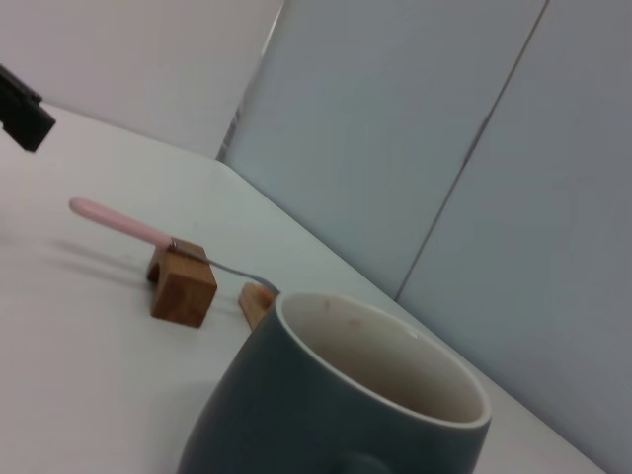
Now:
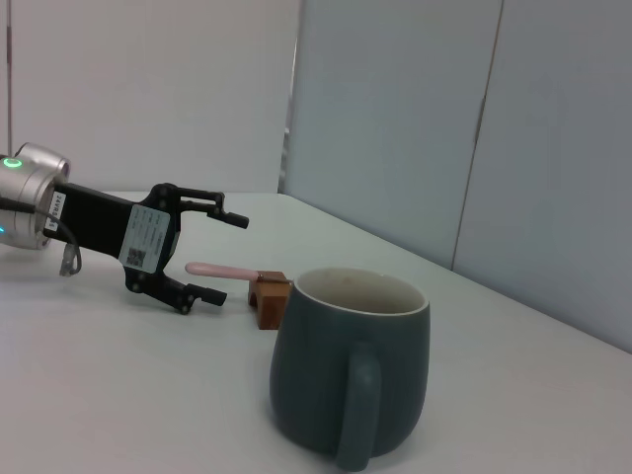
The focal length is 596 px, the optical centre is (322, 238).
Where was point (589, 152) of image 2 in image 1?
[599, 207]
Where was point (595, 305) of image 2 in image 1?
[559, 386]
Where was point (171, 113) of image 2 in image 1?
[116, 26]
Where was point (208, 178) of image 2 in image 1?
[139, 118]
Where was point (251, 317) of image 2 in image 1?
[144, 295]
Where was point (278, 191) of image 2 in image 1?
[217, 158]
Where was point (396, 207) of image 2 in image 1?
[349, 212]
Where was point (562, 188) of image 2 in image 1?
[555, 240]
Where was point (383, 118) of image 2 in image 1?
[363, 108]
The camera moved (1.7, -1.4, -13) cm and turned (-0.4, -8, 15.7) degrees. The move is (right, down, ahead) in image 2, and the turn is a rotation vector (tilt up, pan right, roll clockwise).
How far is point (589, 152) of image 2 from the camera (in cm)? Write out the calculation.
Same point in image 1: (599, 207)
Lens distortion: small
Corrected for the turn = (599, 207) rotated by (0.4, 8, -15.7) degrees = (686, 109)
Shift in x = 686 − 589 = 97 px
Pixels from centre = 686 − 322 = 364 px
Depth = (focal length × move right − pixels from centre × move ahead) ÷ shift = (596 × 1.7 − 364 × (-13)) ÷ 97 = (1013.2 − (-4732)) ÷ 97 = 5745.2 ÷ 97 = 59.2 cm
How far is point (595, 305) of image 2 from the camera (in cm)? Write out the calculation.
Same point in image 1: (559, 386)
Lens distortion: small
Corrected for the turn = (559, 386) rotated by (0.4, 8, -15.7) degrees = (694, 306)
Shift in x = 694 − 595 = 99 px
Pixels from centre = 694 − 322 = 372 px
Depth = (focal length × move right − pixels from centre × move ahead) ÷ shift = (596 × 1.7 − 372 × (-13)) ÷ 99 = (1013.2 − (-4836)) ÷ 99 = 5849.2 ÷ 99 = 59.1 cm
